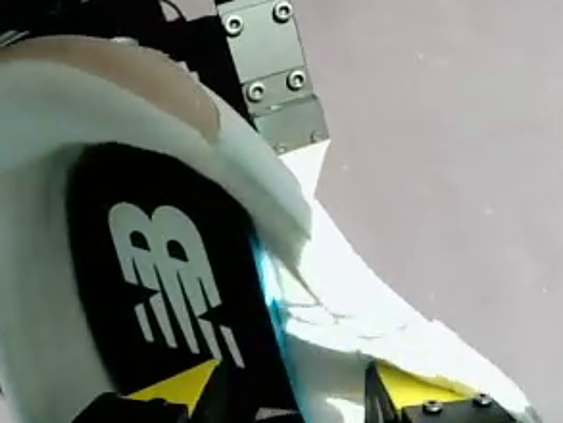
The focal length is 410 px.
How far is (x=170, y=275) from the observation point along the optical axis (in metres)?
0.126

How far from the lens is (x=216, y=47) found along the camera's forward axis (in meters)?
0.166

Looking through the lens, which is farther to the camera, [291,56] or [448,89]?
[448,89]

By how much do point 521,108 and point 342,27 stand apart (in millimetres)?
96

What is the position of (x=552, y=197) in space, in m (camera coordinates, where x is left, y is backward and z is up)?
(-0.134, -0.170, 0.007)

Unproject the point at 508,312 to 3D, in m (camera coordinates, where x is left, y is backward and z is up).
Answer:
(-0.106, -0.165, -0.048)

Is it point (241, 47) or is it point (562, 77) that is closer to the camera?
point (241, 47)

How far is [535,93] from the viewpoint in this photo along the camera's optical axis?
0.172 m

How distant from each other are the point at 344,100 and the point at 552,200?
0.115m

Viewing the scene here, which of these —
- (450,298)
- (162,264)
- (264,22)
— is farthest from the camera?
(450,298)

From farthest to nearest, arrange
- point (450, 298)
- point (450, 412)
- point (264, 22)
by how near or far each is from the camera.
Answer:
point (450, 298), point (264, 22), point (450, 412)

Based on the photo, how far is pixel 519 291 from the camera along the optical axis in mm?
166

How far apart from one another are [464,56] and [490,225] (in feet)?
0.268

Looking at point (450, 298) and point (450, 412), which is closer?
point (450, 412)

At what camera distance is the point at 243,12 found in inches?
3.98

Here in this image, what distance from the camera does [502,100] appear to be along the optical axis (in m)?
0.171

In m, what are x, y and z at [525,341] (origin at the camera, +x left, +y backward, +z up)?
(-0.118, -0.165, -0.064)

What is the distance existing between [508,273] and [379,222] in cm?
6.9

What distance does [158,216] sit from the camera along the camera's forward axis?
0.402 ft

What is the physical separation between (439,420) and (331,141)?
0.119 m

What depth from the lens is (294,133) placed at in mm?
113

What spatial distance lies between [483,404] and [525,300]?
11.5 cm

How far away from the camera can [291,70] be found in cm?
10.9
